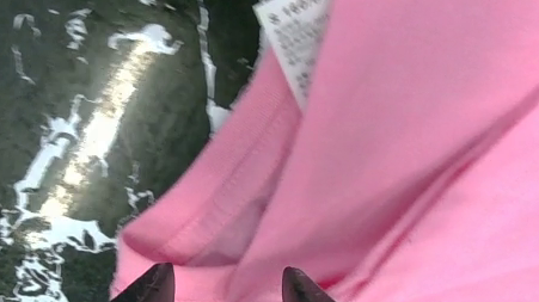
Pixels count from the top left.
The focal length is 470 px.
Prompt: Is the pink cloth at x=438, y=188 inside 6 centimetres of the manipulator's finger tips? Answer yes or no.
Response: No

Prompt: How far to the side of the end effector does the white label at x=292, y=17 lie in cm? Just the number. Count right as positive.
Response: 2.1

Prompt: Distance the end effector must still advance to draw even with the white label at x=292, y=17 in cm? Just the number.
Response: 7.1

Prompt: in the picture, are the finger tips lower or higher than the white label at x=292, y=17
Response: Lower

